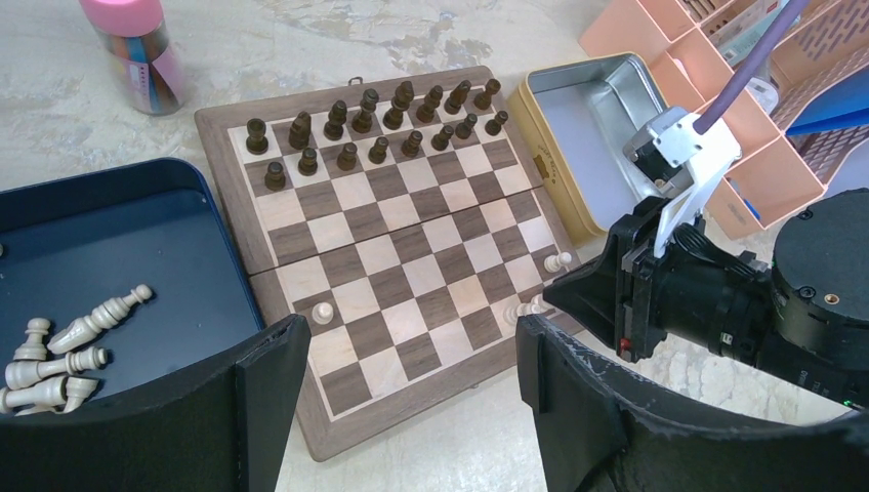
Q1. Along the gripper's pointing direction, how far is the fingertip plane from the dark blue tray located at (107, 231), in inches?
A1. around 5.7 inches

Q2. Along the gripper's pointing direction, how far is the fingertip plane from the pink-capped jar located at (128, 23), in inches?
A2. around 8.1 inches

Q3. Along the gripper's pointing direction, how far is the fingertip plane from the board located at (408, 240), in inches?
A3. around 7.0 inches

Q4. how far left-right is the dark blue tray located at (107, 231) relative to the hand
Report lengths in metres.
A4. left by 0.239 metres

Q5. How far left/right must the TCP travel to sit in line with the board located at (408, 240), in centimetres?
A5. left by 2.0 centimetres

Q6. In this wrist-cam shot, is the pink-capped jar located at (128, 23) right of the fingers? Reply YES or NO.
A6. NO

